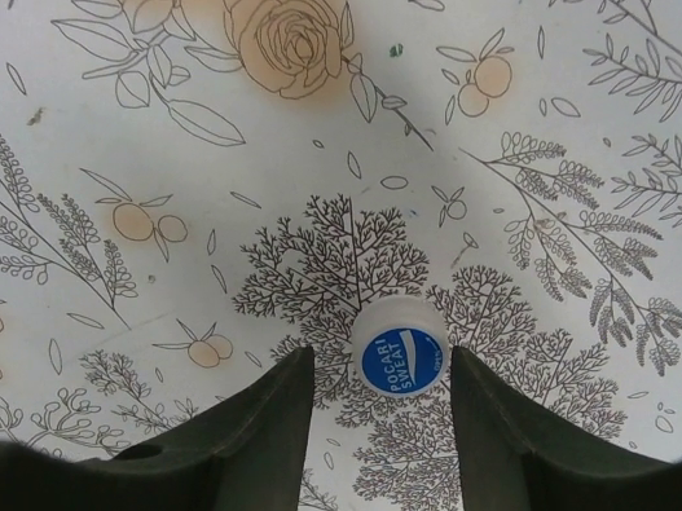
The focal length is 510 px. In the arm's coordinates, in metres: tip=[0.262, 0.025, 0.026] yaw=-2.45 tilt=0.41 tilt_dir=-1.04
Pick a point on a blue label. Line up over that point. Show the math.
Blue label: pixel (404, 357)
Going straight down, the gripper lands at: (381, 354)
Error right in the image ≈ 0.007 m
Error up in the image ≈ -0.002 m
Image right, in the arm's axes = (cos(yaw), sin(yaw)) = (cos(-2.45), sin(-2.45)) = (-0.770, -0.638)
Image up, in the arm's axes = (-sin(yaw), cos(yaw)) = (0.638, -0.770)
Move = error right × image right + error up × image up = 0.007 × (-0.770, -0.638) + (-0.002) × (0.638, -0.770) = (-0.007, -0.003) m
New position = tip + move = (0.262, 0.025) + (-0.007, -0.003) = (0.255, 0.022) m
Length of the move = √((-0.007)² + (-0.003)²) = 0.008 m
Lined up already (within 0.02 m)? 0.008 < 0.02, so yes
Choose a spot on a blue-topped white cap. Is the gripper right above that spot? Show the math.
Blue-topped white cap: pixel (399, 333)
Going straight down, the gripper lands at: (381, 354)
Error right in the image ≈ 0.005 m
Error up in the image ≈ 0.008 m
Image right, in the arm's axes = (cos(yaw), sin(yaw)) = (cos(-2.45), sin(-2.45)) = (-0.770, -0.638)
Image up, in the arm's axes = (-sin(yaw), cos(yaw)) = (0.638, -0.770)
Move = error right × image right + error up × image up = 0.005 × (-0.770, -0.638) + 0.008 × (0.638, -0.770) = (0.001, -0.009) m
New position = tip + move = (0.262, 0.025) + (0.001, -0.009) = (0.263, 0.016) m
Length of the move = √(0.001² + (-0.009)²) = 0.009 m
Lined up (within 0.02 m)? 0.009 < 0.02, so yes
